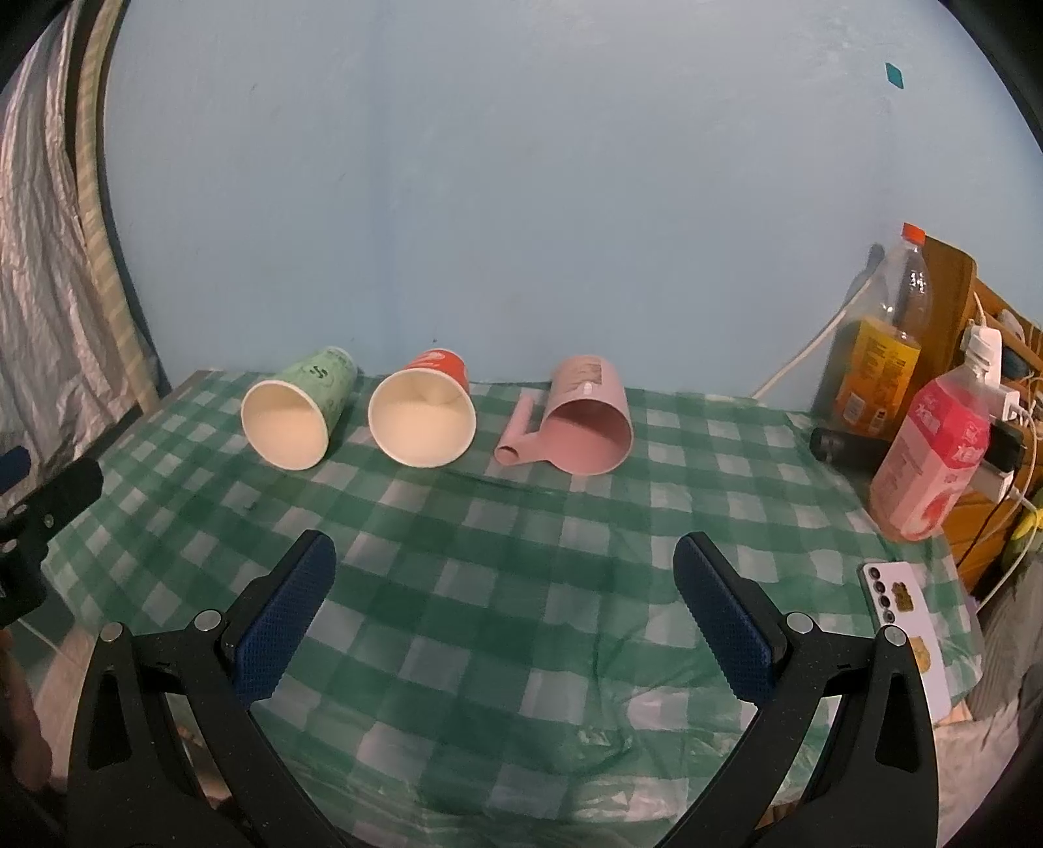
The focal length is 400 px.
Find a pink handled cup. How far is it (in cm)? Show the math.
Location: (585, 434)
Edges: (560, 469), (576, 357)
Size in pixels = √((576 − 560)² + (469 − 357)²) = 113 px
True size ≈ 9.9 cm
Depth = focal length × true size / size in pixels = 400 × 9.9 / 113 = 35.0 cm
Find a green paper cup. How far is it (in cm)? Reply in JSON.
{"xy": [291, 410], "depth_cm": 34.5}
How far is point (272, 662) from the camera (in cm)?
6.2
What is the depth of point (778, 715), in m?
0.039
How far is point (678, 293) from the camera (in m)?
0.368
